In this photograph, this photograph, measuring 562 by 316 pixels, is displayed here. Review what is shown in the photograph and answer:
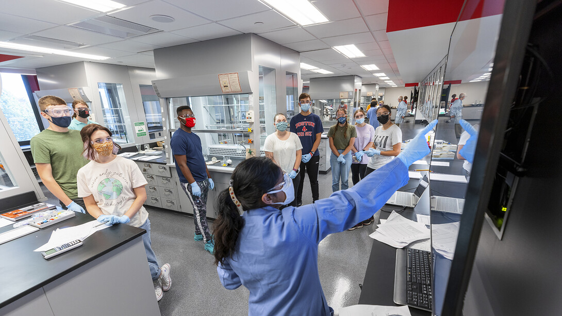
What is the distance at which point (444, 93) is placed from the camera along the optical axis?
1.32 meters

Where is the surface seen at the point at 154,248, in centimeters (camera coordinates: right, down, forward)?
(-155, 112, 286)

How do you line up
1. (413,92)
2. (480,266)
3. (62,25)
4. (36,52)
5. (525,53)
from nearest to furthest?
(525,53), (480,266), (62,25), (36,52), (413,92)

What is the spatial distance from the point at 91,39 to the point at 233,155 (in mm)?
2426

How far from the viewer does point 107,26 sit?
260cm

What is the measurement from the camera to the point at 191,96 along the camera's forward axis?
337 centimetres

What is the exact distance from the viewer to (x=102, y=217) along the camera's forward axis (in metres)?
1.63

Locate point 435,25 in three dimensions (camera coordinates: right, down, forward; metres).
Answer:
(1.42, -1.22, 2.13)

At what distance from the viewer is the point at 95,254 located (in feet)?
4.38

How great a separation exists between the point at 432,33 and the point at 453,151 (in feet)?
7.33

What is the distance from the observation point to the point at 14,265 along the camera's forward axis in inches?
49.9

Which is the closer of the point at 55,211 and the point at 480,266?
the point at 480,266

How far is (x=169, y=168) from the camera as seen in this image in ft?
11.5

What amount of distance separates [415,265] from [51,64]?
268 inches

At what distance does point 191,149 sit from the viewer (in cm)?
258

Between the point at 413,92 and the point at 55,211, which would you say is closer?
the point at 55,211

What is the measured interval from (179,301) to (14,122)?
22.1 feet

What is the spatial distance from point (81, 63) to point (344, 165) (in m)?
5.29

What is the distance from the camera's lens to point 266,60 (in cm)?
343

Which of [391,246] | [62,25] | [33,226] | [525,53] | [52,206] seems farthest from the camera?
[62,25]

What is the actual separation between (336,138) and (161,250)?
2.74m

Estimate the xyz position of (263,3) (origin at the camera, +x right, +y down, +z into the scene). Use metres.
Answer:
(-0.16, -1.46, 2.19)
